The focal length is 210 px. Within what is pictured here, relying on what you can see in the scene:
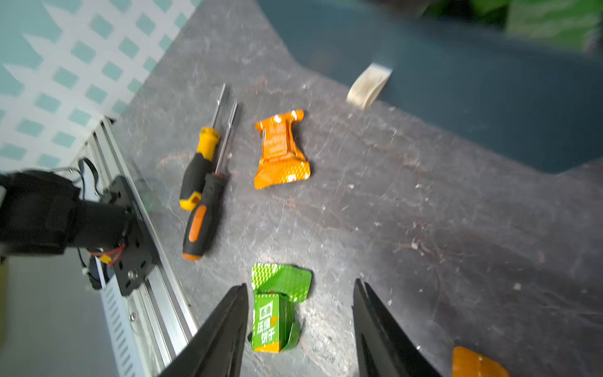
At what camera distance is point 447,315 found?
156 millimetres

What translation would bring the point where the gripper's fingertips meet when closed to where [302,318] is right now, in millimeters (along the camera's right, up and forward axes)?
(5, -68, 102)

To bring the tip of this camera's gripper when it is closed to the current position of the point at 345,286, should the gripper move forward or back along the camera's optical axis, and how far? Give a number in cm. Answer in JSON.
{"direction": "forward", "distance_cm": 9.4}

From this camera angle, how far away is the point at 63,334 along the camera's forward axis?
33.7 cm

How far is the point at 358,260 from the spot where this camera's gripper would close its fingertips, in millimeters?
111

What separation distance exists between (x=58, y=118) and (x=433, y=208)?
698mm

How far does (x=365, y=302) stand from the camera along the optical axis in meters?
0.082

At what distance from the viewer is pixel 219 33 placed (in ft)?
1.282

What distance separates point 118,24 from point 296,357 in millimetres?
629

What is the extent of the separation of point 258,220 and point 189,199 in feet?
0.308

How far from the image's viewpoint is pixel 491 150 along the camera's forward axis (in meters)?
0.168

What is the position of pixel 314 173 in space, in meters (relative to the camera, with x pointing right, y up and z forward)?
(0.019, 0.009, 0.233)

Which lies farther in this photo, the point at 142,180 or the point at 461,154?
the point at 142,180

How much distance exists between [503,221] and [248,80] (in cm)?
32.9

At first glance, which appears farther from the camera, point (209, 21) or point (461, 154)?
point (209, 21)

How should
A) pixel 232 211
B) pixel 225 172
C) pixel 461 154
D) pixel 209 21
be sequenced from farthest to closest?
pixel 209 21 → pixel 225 172 → pixel 232 211 → pixel 461 154

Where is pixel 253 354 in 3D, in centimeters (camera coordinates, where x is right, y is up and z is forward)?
(-4.2, -15.8, 20.7)

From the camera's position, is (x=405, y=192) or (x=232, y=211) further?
(x=232, y=211)

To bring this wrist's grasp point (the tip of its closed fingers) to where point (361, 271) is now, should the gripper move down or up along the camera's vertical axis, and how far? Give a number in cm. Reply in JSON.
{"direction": "down", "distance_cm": 2.3}

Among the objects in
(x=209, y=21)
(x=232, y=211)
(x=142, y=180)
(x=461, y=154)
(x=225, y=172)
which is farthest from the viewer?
(x=209, y=21)

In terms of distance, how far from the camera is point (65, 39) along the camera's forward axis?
1.307ft

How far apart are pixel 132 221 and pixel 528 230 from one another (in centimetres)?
45.5

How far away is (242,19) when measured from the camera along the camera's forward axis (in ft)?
1.222

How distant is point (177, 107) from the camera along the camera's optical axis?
380 millimetres

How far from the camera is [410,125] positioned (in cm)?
20.4

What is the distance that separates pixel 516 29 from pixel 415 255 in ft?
0.477

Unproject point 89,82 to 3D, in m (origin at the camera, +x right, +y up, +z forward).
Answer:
(-0.444, 0.198, 0.451)
